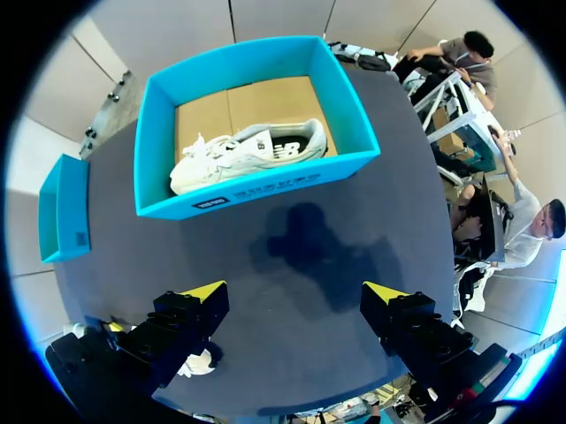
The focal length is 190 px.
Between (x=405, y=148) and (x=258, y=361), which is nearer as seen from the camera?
(x=258, y=361)

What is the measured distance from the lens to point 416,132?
0.41m

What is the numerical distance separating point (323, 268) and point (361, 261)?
0.279 ft

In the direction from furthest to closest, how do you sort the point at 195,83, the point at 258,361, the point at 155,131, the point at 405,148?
1. the point at 405,148
2. the point at 258,361
3. the point at 195,83
4. the point at 155,131

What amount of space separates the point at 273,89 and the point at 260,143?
0.23m

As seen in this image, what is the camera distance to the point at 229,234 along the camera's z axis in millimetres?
349

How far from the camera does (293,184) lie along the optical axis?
31.0cm

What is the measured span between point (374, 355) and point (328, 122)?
59.6cm

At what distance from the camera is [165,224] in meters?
0.34

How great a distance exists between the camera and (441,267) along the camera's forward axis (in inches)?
15.58

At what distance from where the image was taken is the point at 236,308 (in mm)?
342

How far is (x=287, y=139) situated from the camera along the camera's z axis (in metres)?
0.32

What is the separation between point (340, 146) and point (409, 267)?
0.33 m

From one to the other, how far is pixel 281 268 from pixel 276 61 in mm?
454

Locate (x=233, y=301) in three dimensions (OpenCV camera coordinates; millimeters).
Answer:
(-127, 174, 343)

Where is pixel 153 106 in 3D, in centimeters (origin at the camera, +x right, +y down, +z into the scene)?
(-28.5, -22.4, 24.1)

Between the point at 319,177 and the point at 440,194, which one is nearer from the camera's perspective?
the point at 319,177

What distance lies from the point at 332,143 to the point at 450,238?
0.44 m

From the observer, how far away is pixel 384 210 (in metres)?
0.38

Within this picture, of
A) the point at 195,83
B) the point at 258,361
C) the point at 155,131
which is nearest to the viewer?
the point at 155,131

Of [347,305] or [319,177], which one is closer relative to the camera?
[319,177]

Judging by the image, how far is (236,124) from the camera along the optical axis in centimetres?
35.7

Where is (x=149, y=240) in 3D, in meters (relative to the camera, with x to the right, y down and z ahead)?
(-0.336, 0.054, 0.329)
